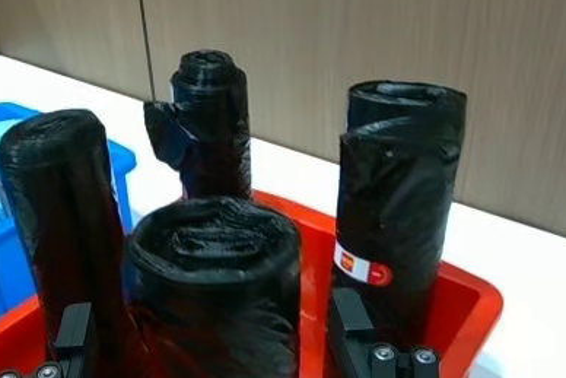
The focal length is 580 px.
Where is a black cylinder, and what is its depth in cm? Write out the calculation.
Location: (216, 260)
Opposite edges: (135, 318), (297, 313)
Span in pixels = sqrt((297 - 135)**2 + (318 - 313)**2) = 162 px
Physical span ~ 4.5 cm
Depth = focal length * physical span / span in pixels = 580 * 4.5 / 162 = 16.1 cm
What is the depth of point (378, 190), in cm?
22.1
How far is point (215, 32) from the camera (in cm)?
53.0
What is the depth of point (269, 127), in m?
0.532
